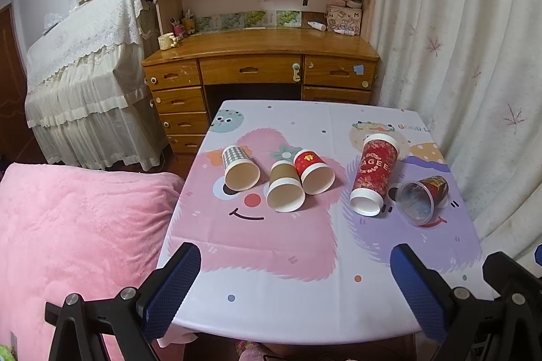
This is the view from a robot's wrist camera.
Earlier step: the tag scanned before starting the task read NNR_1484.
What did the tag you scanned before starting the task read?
NNR_1484
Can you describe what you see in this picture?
Several cups lie on a table with a cartoon-print cloth, with a wooden desk behind it, something pink and plush to the left, and dark gripper arms at the bottom edges.
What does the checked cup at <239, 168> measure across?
Close to 7 centimetres.
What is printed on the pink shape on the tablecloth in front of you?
It has a cartoon face with a curved smile and a round red nose.
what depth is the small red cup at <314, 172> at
It's 46 centimetres away.
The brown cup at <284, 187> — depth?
43 centimetres from the camera.
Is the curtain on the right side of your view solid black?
No, it's whitish with leaf-like marks.
